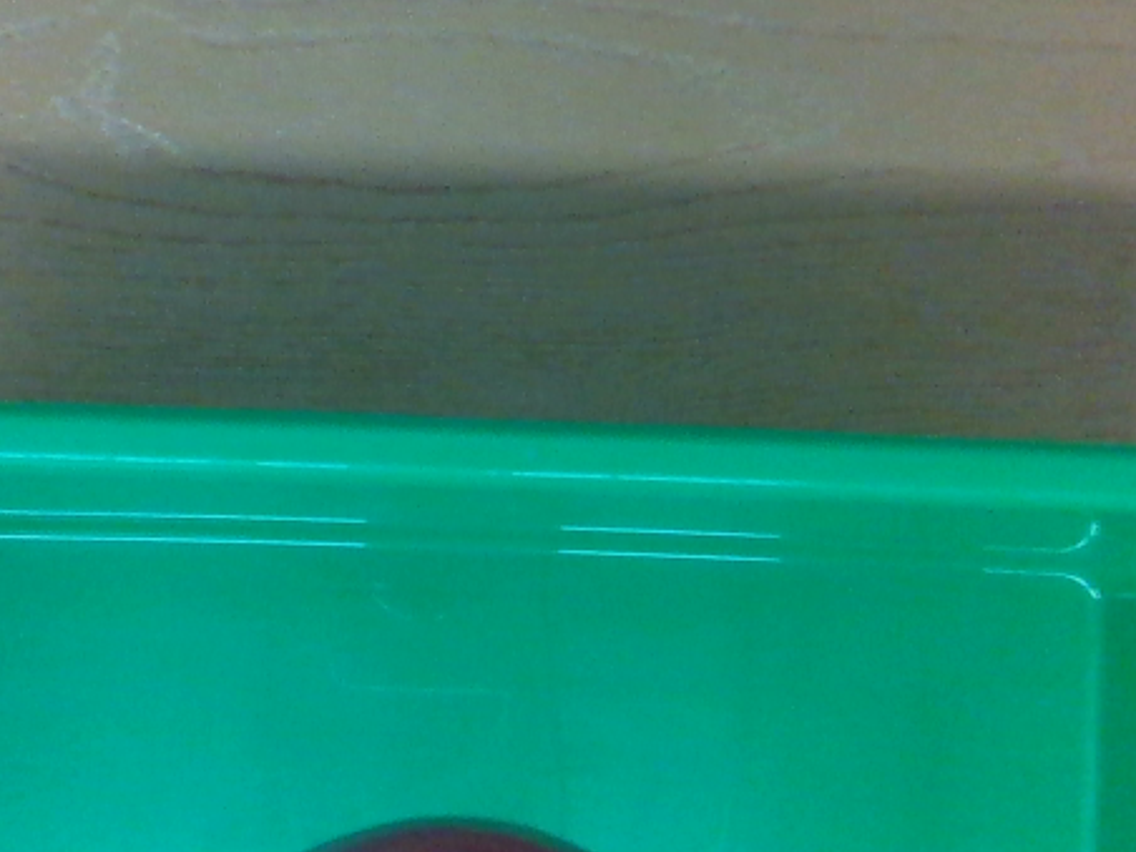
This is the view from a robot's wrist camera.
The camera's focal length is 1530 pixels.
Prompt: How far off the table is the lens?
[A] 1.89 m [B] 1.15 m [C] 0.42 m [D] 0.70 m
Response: [C] 0.42 m

